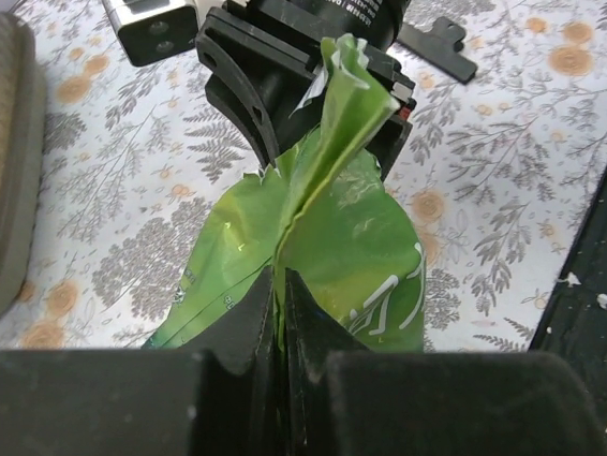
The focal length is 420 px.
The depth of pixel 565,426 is 31mm.
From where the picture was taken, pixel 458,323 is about 329mm away.
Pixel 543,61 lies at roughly 428mm from the camera.
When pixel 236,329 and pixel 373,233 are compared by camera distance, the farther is pixel 373,233.
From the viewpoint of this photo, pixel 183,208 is 392mm away.
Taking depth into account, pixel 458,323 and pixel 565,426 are 320mm apart.
